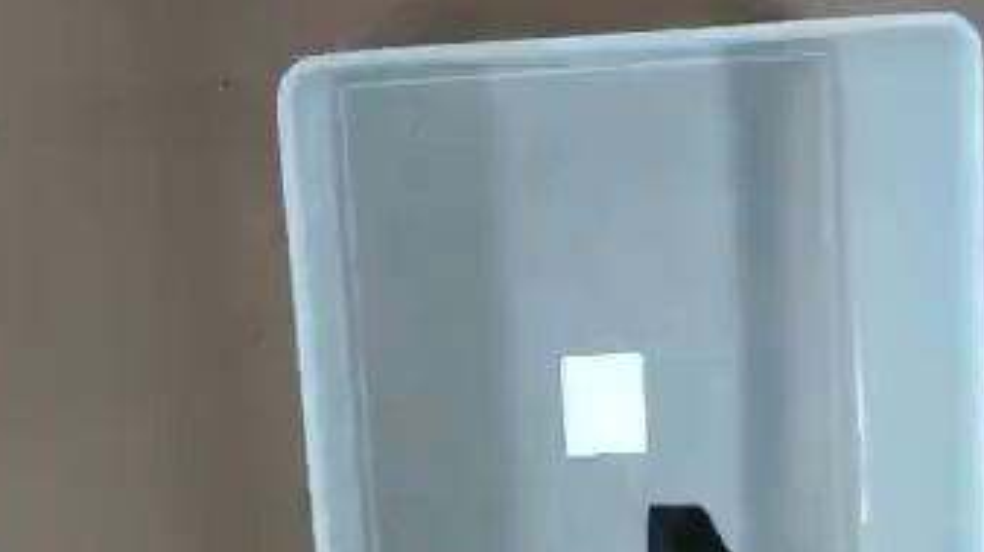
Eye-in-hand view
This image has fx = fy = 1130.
Q: To grab the small white label, do I steer left or right?
A: right
Q: Measured only along the gripper's pointing direction, how far away from the fingertips is the small white label (inches)?
A: about 12.9 inches
